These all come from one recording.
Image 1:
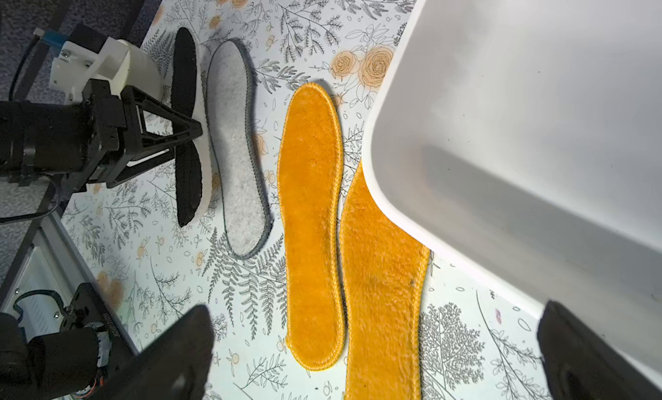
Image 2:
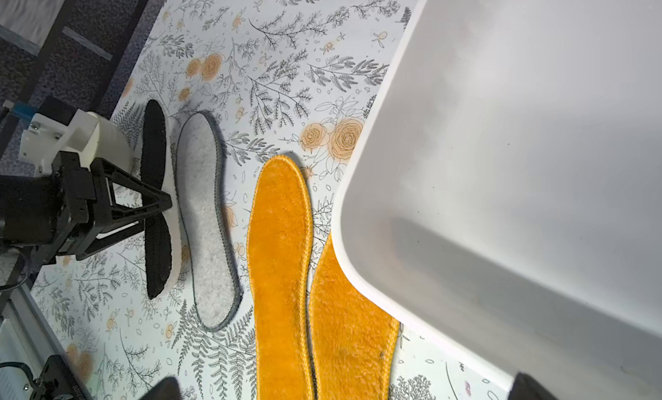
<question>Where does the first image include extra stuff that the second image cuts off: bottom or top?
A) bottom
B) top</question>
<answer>A</answer>
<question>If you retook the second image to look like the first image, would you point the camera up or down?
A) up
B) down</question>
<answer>B</answer>
